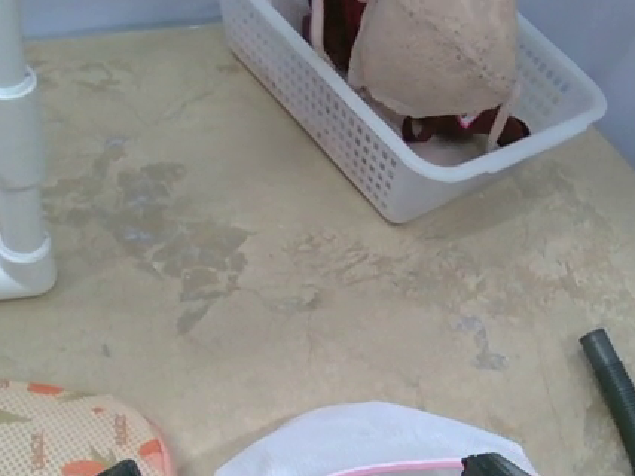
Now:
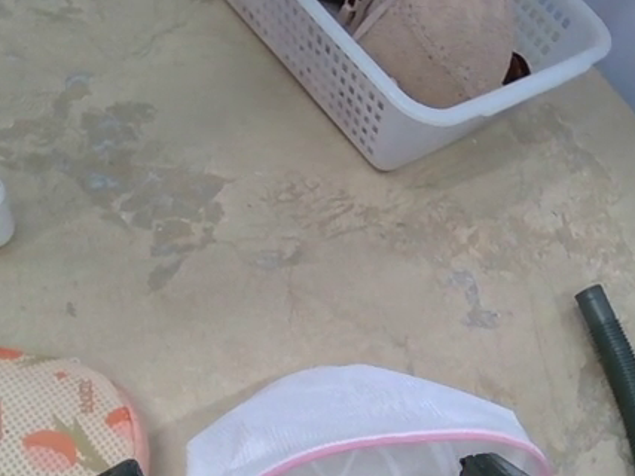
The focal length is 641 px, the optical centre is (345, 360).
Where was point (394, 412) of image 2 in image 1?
[408, 443]
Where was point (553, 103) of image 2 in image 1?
[555, 160]
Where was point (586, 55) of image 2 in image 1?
[584, 116]
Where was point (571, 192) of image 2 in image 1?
[574, 242]
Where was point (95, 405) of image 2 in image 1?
[129, 437]
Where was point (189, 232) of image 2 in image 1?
[215, 280]
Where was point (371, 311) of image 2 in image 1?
[385, 353]
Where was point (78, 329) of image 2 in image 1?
[112, 369]
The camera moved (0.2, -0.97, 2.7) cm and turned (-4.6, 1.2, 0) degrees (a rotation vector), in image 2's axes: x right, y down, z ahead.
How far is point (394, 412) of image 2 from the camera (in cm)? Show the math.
Same point in image 1: (408, 443)
Lens distortion: small
With the camera's turn undone = (408, 443) rotated by (4.6, -1.2, 0) degrees = (394, 391)
Parallax in y = 391 - 412 = -21 px
Pixels from centre = 391 - 360 = 31 px
Depth = (focal length * move down - pixels from centre * move ahead) / parallax = (641 * (-0.97) - 31 * 2.7) / (-21) = (-621.77 - 83.7) / (-21) = -705.47 / (-21) = 33.6 cm
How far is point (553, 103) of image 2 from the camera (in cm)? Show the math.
Same point in image 1: (555, 160)
Lens distortion: small
With the camera's turn undone = (555, 160) rotated by (4.6, -1.2, 0) degrees = (546, 104)
Parallax in x = 546 - 553 = -7 px, too small to triangulate
Depth by eye ~ 66.7 cm
